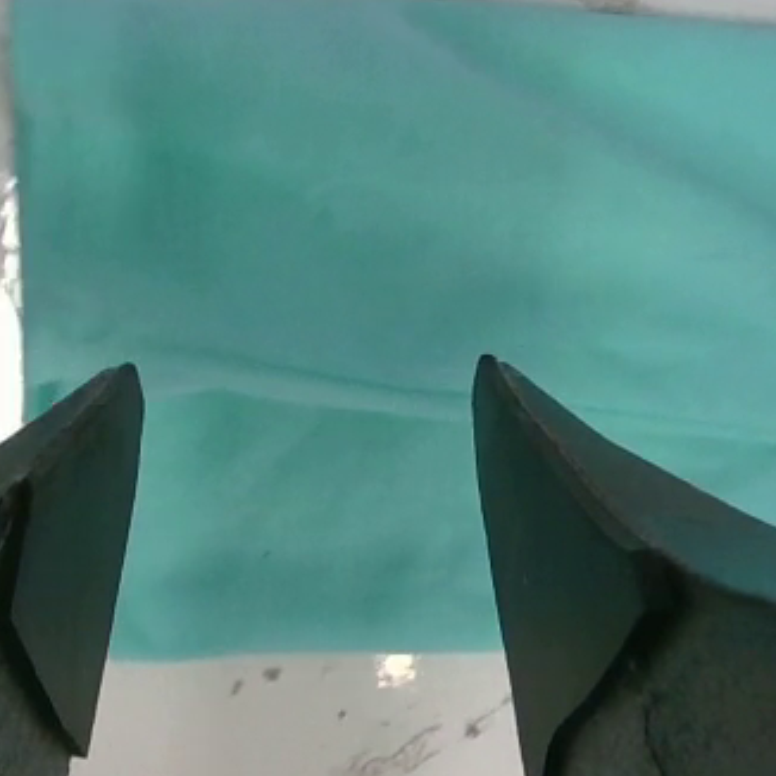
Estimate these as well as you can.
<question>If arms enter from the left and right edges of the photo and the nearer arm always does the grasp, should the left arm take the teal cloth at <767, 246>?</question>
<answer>no</answer>
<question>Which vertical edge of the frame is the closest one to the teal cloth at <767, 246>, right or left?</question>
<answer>right</answer>
